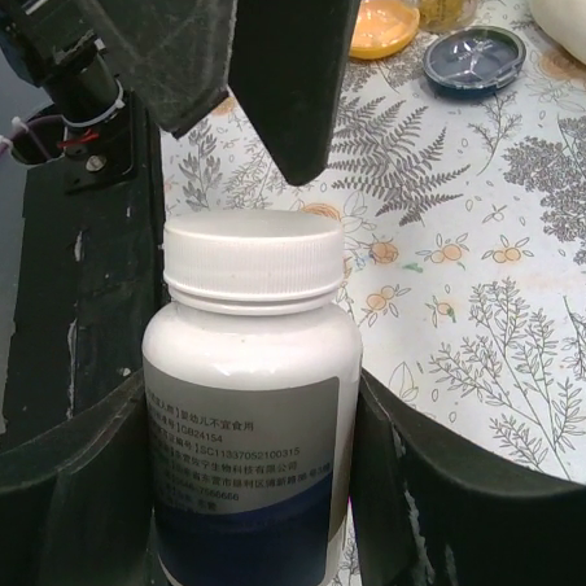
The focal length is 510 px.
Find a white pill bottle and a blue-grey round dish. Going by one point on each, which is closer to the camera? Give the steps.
White pill bottle: pixel (252, 353), depth ≈ 9.8 cm
Blue-grey round dish: pixel (473, 61), depth ≈ 39.8 cm
Comparison: 9.8 < 39.8
Answer: white pill bottle
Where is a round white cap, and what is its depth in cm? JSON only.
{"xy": [235, 256], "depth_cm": 9.4}
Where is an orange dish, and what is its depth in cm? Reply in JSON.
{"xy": [386, 20], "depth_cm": 44.6}
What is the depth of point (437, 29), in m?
0.440
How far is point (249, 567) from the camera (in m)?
0.110
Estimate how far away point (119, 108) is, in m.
0.485
